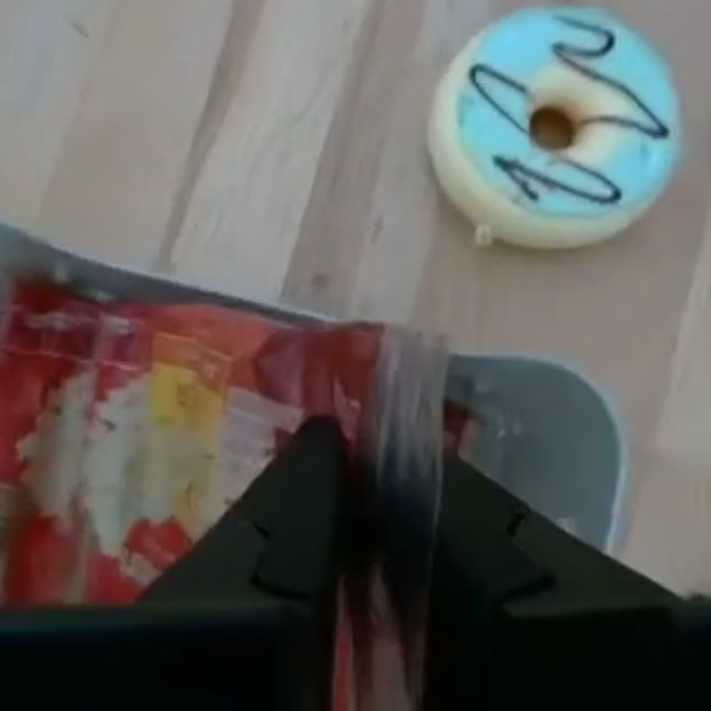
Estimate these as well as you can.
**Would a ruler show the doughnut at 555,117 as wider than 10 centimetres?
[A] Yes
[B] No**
B

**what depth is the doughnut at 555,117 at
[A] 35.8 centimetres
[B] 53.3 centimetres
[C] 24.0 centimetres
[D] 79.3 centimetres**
C

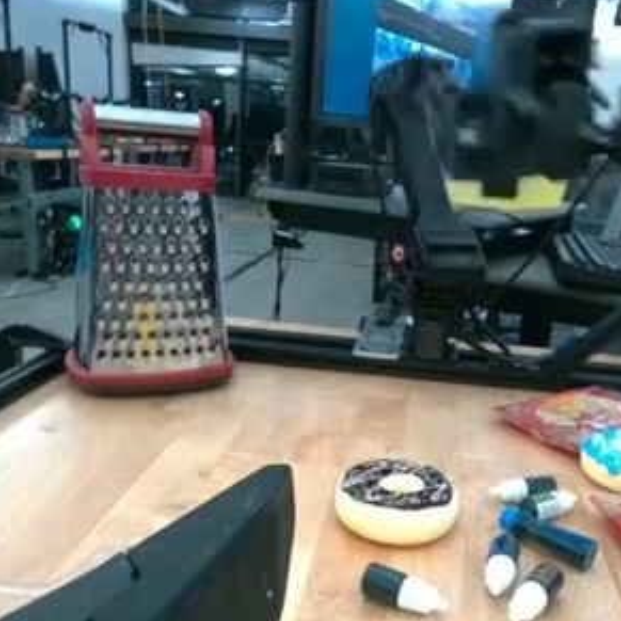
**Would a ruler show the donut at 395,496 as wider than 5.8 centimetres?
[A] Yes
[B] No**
A

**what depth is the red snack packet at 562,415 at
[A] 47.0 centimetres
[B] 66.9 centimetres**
B

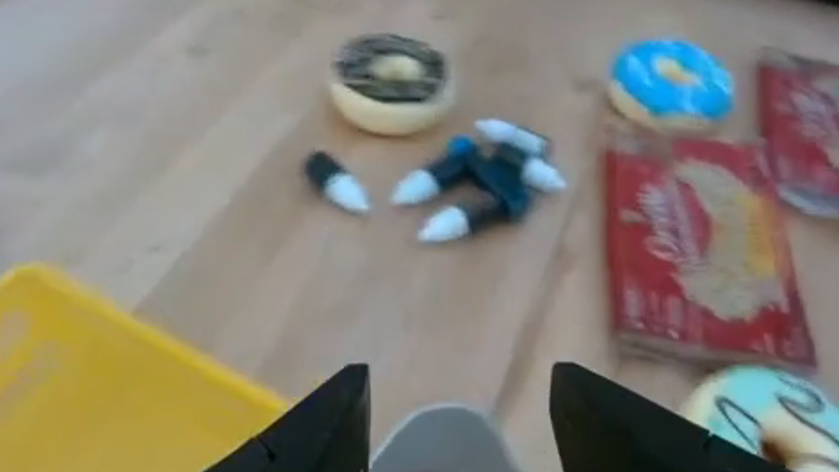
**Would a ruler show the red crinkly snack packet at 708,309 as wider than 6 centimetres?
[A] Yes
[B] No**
A

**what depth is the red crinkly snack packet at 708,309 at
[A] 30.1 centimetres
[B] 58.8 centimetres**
A

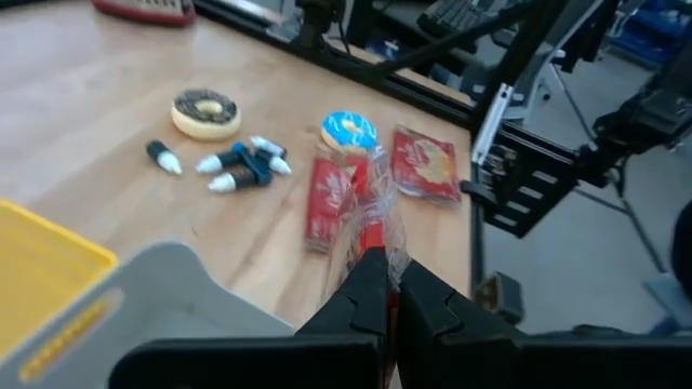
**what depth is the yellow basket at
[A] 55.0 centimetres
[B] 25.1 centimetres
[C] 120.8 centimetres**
B

